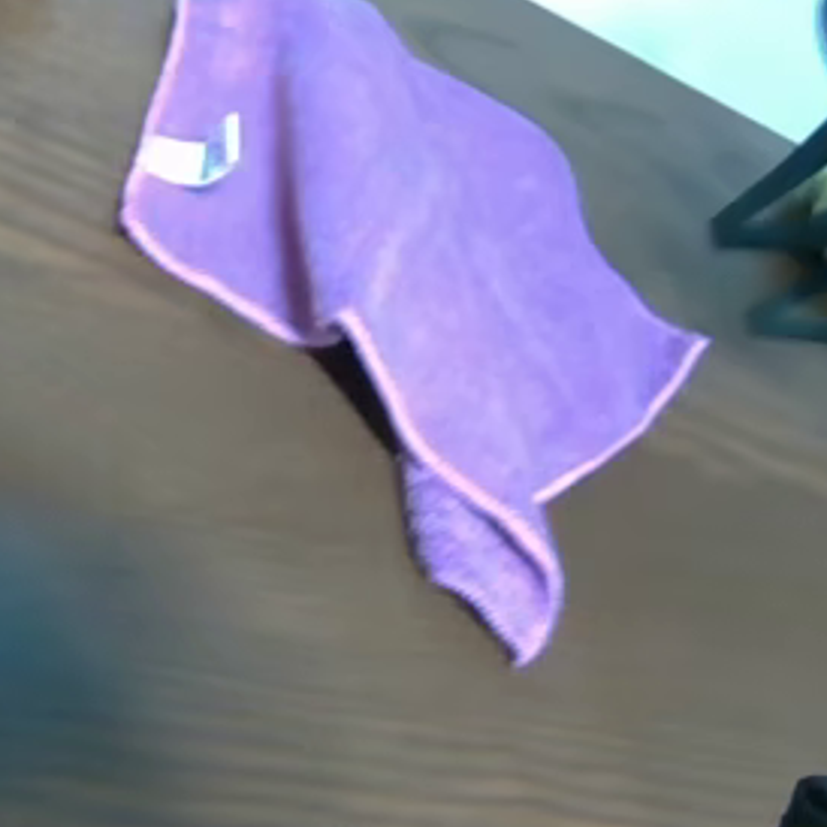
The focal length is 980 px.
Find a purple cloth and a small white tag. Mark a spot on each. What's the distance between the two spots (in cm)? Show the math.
Purple cloth: at (381, 236), depth ≈ 34.9 cm
Small white tag: at (188, 161), depth ≈ 36.1 cm
Difference across the image ≈ 7.7 cm
Depth difference = 36.1 − 34.9 = 1.2 cm
Straight-line distance = √(difference across the image² + depth difference²) = √(7.7² + 1.2²) = 7.8 cm
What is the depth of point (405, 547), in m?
0.329
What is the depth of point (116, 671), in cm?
25.6
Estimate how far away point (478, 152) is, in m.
0.461
